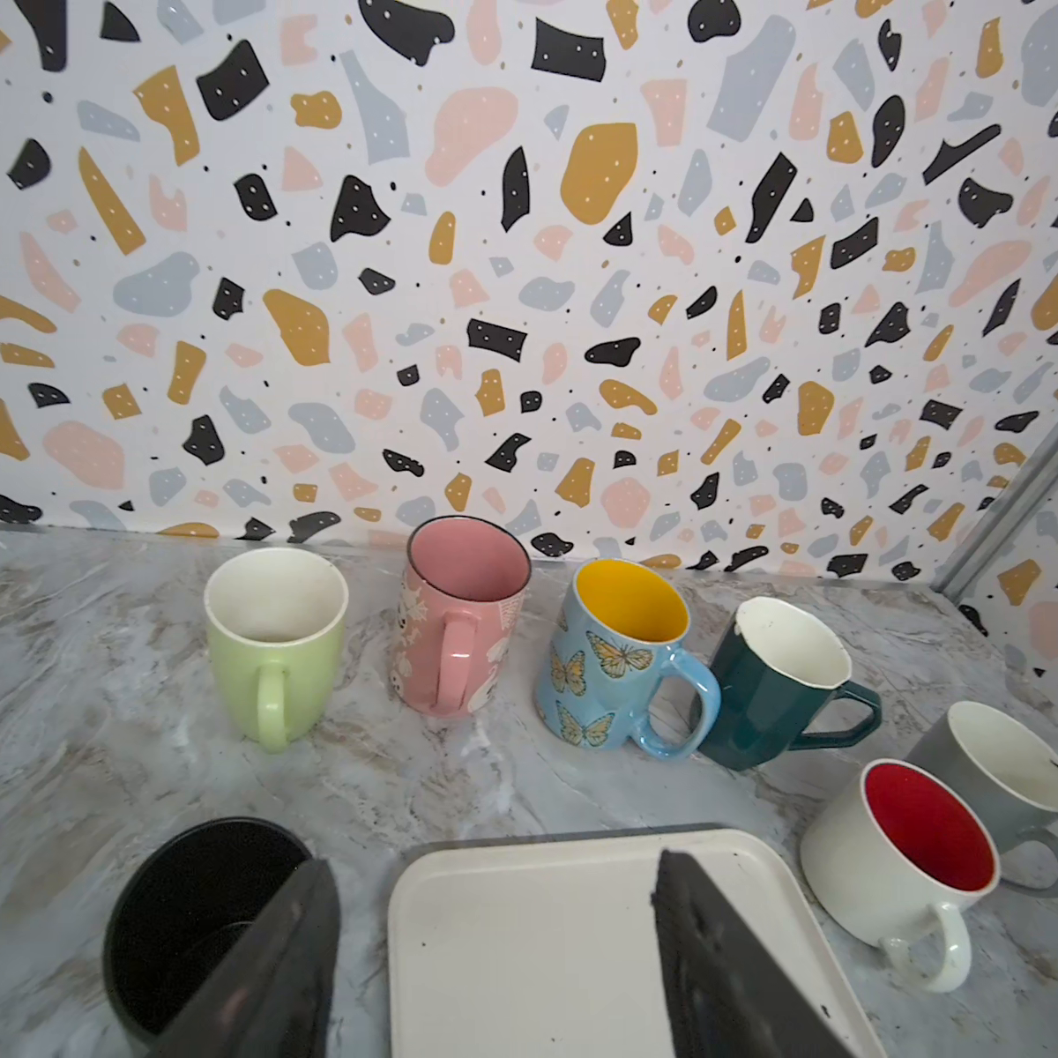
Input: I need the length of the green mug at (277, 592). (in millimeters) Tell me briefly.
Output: The overall length of the green mug at (277, 592) works out to 127 mm.
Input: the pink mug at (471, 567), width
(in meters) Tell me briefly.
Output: For the pink mug at (471, 567), the width is 0.078 m.
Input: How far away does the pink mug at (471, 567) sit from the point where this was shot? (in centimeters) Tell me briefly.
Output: The pink mug at (471, 567) appears at a camera distance of 44.4 cm.
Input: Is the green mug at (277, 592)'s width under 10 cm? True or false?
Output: true
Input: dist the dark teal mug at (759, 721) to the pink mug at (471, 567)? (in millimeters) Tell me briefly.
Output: The dark teal mug at (759, 721) and the pink mug at (471, 567) are 232 mm apart.
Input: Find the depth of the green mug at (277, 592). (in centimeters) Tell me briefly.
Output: In this image, the depth of the green mug at (277, 592) is roughly 39.7 cm.
